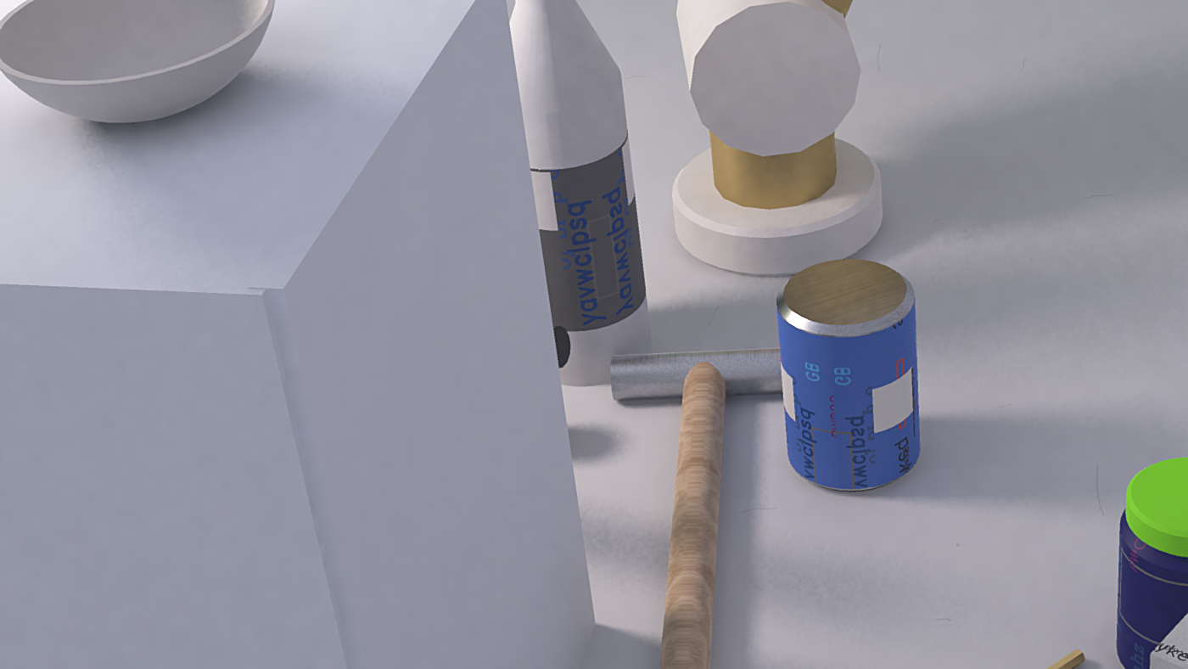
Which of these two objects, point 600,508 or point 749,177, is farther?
point 749,177

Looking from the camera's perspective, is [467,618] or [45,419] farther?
[467,618]

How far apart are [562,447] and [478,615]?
0.453 ft

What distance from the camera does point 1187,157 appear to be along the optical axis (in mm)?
1465

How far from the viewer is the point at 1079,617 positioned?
1.10m

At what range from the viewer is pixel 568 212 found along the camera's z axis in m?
1.25

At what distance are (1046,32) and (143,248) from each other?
103.5 cm

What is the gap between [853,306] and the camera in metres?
1.16

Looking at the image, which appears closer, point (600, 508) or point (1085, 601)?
point (1085, 601)

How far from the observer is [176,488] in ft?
2.56

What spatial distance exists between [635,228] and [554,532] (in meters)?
0.29

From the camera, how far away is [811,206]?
139.6 centimetres

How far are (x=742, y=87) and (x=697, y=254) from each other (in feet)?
0.43

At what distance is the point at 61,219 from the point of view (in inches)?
30.79

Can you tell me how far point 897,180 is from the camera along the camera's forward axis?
4.863ft

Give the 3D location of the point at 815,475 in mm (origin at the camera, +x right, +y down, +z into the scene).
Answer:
(122, 77, 1200)

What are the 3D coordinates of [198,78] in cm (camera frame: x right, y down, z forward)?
(-14.8, -9.5, 81.3)
